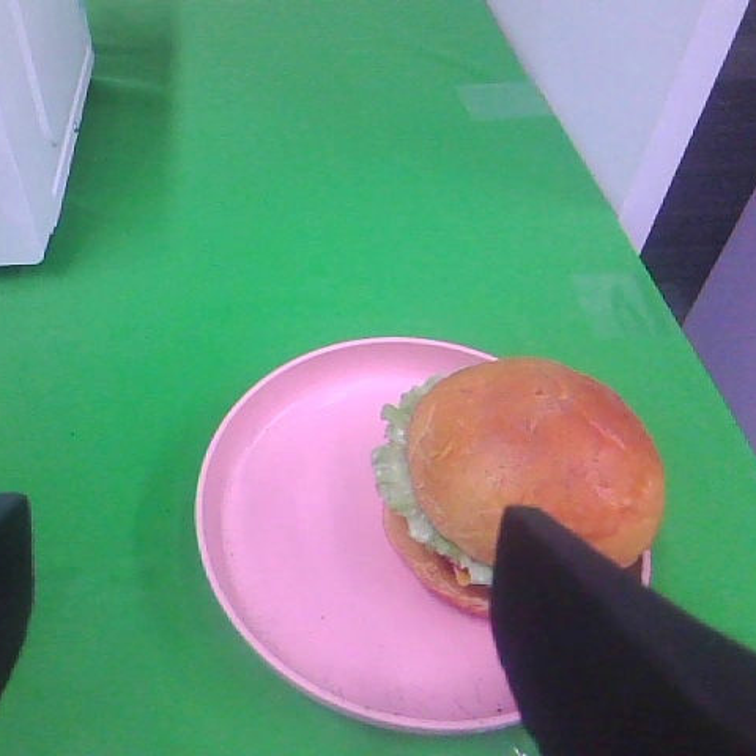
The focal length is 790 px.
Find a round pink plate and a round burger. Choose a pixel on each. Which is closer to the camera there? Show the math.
Round pink plate: at (287, 544), depth ≈ 39.1 cm
Round burger: at (522, 474), depth ≈ 31.0 cm
Comparison: 31.0 < 39.1
Answer: round burger
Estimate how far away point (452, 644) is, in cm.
35.7
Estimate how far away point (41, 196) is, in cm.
51.0
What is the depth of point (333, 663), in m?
0.35
